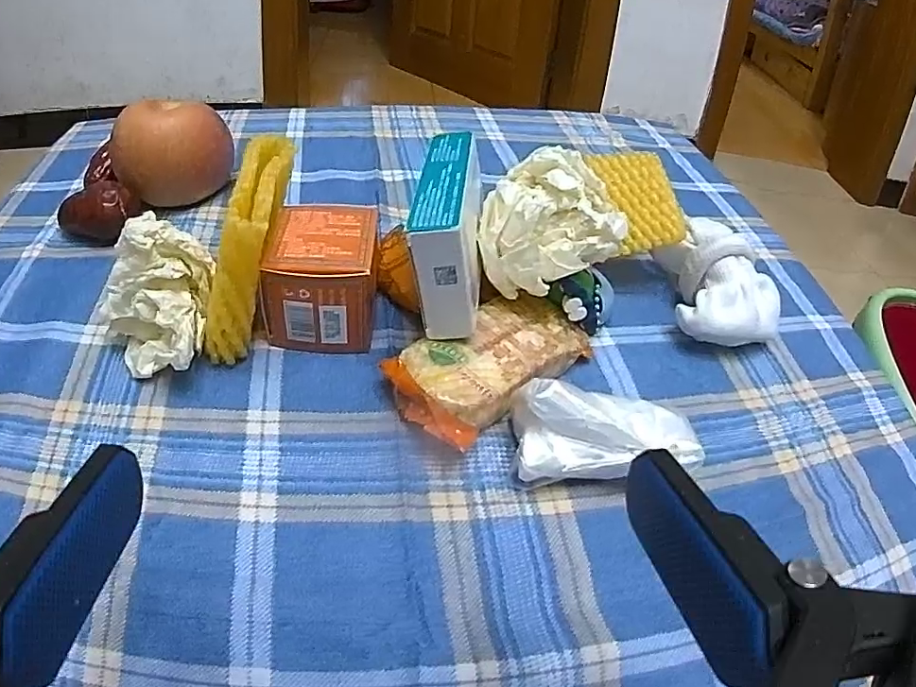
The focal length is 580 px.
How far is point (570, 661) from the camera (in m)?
0.14
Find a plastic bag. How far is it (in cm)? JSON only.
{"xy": [570, 433], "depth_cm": 19.2}
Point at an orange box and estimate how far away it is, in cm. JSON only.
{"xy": [318, 258], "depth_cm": 23.0}
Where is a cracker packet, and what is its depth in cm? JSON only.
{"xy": [454, 390], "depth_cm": 20.8}
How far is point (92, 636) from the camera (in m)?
0.14
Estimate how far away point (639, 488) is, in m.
0.10
